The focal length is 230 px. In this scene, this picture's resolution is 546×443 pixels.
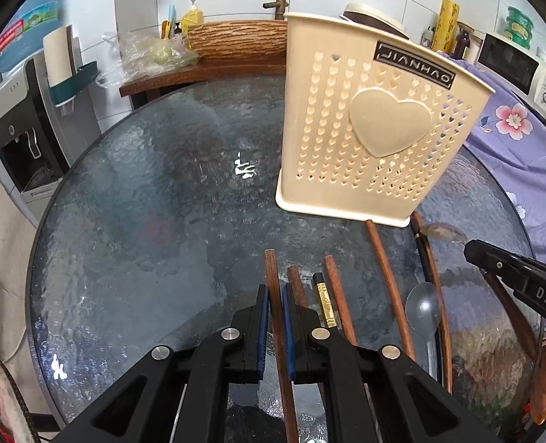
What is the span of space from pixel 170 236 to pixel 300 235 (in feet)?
0.357

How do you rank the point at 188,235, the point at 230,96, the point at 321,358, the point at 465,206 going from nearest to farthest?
1. the point at 321,358
2. the point at 188,235
3. the point at 465,206
4. the point at 230,96

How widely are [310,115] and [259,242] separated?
0.102 meters

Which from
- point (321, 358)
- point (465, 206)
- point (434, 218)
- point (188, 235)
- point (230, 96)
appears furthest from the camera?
point (230, 96)

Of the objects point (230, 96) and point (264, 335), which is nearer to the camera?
point (264, 335)

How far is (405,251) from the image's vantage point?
0.588ft

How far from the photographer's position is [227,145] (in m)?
0.264

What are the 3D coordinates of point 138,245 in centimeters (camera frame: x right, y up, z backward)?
(-11.6, -1.9, -17.1)

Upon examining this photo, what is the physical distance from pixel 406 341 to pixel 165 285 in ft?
0.599

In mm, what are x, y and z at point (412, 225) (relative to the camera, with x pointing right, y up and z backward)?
(139, -3, -196)

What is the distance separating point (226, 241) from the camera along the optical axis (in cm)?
17.8

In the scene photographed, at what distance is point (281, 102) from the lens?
14.01 inches

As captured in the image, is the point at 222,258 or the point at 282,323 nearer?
the point at 282,323

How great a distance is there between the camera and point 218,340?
0.073m

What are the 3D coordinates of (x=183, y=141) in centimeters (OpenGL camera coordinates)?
(-11.7, 10.6, -26.9)

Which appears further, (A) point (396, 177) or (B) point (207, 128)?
(B) point (207, 128)

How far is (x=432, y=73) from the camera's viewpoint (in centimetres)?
8.3

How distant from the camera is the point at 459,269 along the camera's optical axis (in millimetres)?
168

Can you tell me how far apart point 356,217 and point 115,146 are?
33.7cm

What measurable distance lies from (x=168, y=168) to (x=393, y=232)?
24.5 cm

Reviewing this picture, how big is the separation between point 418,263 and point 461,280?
0.195 ft

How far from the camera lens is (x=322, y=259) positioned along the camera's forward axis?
172 mm

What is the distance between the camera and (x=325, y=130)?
0.133 m
